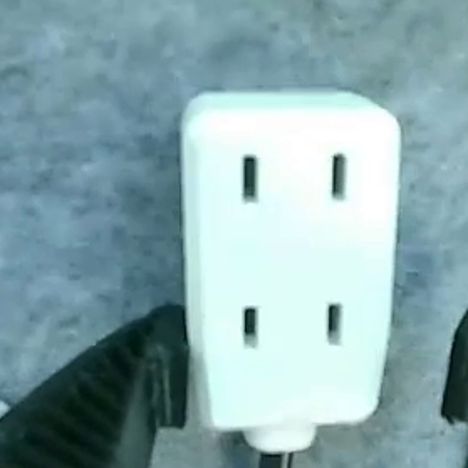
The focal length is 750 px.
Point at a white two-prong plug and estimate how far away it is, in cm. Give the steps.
Location: (287, 171)
Endpoints: (187, 271), (393, 271)
Apparent size = 393 - 187 = 206 px
Actual size ≈ 2.9 cm
Distance = focal length * actual size / apparent size = 750 * 2.9 / 206 = 10.6 cm
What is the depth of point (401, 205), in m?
0.126
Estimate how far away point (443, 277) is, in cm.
13.0
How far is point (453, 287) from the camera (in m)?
0.131
